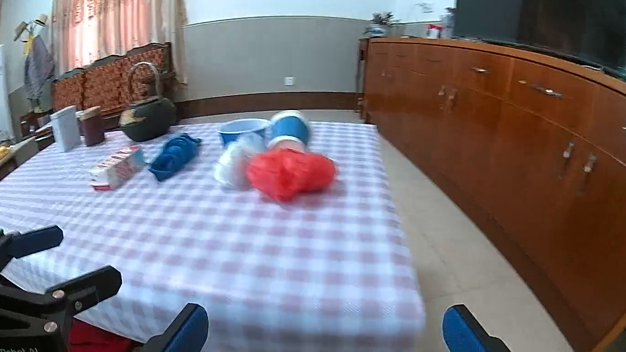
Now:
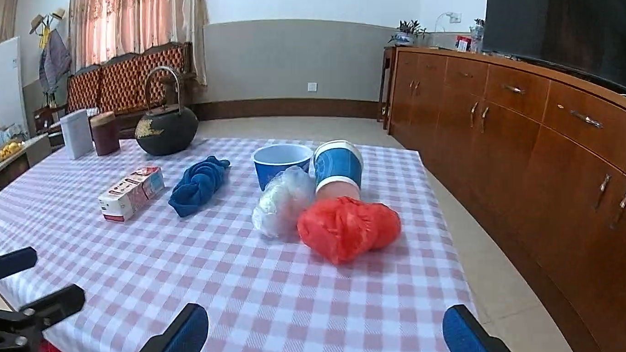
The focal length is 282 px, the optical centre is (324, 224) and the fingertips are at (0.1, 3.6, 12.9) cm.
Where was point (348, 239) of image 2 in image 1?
[286, 178]
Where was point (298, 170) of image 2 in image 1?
[254, 134]
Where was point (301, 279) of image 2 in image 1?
[249, 213]
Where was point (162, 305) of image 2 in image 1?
[137, 238]
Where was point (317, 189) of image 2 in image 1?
[267, 147]
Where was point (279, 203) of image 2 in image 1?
[235, 158]
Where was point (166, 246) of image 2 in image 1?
[144, 201]
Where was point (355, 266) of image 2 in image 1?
[295, 203]
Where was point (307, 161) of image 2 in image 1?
[264, 129]
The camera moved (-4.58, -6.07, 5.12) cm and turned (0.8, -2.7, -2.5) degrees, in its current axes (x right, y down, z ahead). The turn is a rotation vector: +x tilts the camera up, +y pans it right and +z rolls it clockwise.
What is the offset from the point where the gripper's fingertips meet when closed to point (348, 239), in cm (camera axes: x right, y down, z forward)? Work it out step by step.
Same point in image 1: (286, 178)
Lens distortion: small
Corrected for the turn = (286, 178) rotated by (-0.8, 2.7, 2.5) degrees = (301, 181)
Shift in y = 181 - 239 = -58 px
Pixels from centre = 181 - 224 = -43 px
Depth = (focal length * move down - pixels from centre * move ahead) / shift = (282 * (-6.07) - (-43) * 5.12) / (-58) = (-1711.74 - (-220.16)) / (-58) = -1491.58 / (-58) = 25.7 cm
Right of the camera = (x - centre x) * depth / focal length = (348 - 324) * 25.7 / 282 = 2.2 cm
Down from the camera = (y - centre y) * depth / focal length = (239 - 224) * 25.7 / 282 = 1.4 cm
From the fingertips = (right, down, depth) - fingertips = (2.2, 1.4, 25.7) - (0.1, 3.6, 12.9) = (2.1, -2.2, 12.8) cm
Between the fingers? no
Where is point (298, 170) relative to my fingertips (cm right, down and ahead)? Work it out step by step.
Same point in image 1: (254, 134)
Lens distortion: too large to triangulate
Depth ≈ 32.0 cm
Right of the camera = (x - centre x) * depth / focal length = (298 - 324) * 32.0 / 282 = -3.0 cm
Down from the camera = (y - centre y) * depth / focal length = (170 - 224) * 32.0 / 282 = -6.1 cm
From the fingertips = (right, down, depth) - fingertips = (-3.0, -6.1, 32.0) - (0.1, 3.6, 12.9) = (-3.1, -9.7, 19.1) cm
Between the fingers? no
